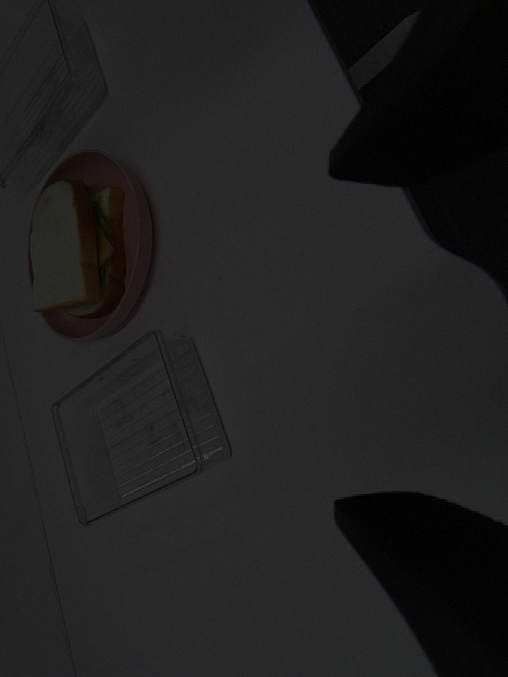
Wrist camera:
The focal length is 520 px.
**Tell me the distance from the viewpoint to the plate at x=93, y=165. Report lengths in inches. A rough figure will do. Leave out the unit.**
23

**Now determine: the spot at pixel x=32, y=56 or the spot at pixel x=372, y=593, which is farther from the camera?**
spot at pixel x=32, y=56

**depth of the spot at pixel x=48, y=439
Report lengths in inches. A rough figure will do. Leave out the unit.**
26

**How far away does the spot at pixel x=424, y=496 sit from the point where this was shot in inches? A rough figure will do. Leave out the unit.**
5

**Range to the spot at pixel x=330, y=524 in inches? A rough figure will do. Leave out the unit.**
16

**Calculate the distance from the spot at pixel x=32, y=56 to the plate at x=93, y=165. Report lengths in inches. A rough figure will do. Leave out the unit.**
7

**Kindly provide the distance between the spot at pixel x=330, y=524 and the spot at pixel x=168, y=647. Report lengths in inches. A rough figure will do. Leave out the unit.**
9

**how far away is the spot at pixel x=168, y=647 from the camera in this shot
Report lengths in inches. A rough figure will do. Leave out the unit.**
20

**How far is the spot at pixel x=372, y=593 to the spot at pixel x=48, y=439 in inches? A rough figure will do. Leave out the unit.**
18

